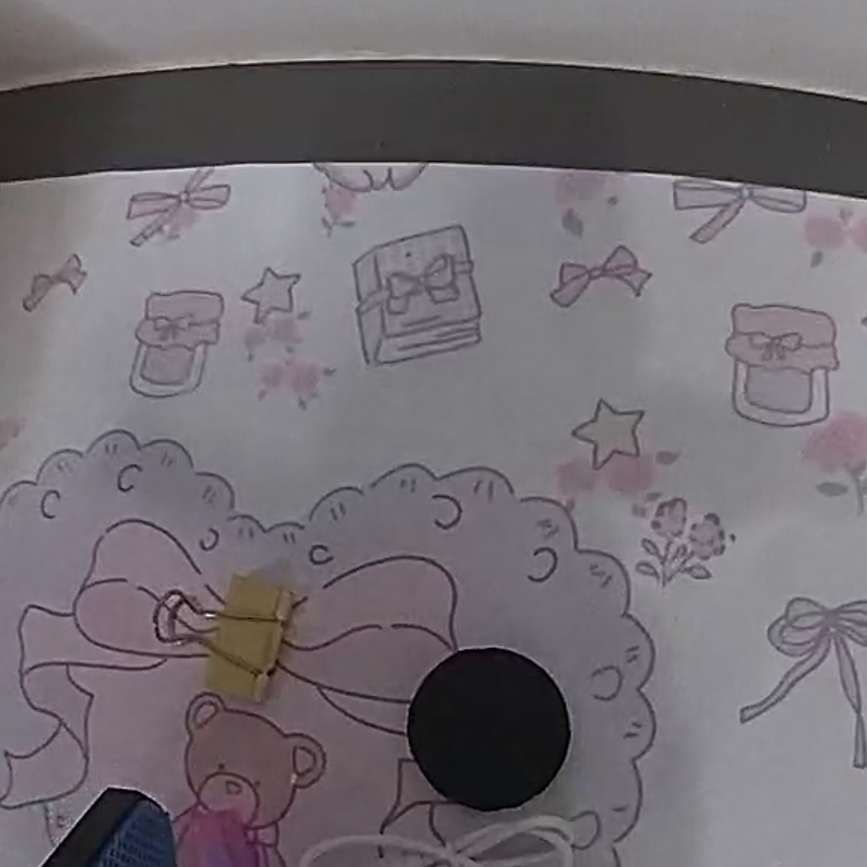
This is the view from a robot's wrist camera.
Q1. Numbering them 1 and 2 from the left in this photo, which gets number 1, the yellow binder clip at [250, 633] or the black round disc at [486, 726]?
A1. the yellow binder clip

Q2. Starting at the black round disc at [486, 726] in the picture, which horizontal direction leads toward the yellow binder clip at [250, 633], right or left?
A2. left

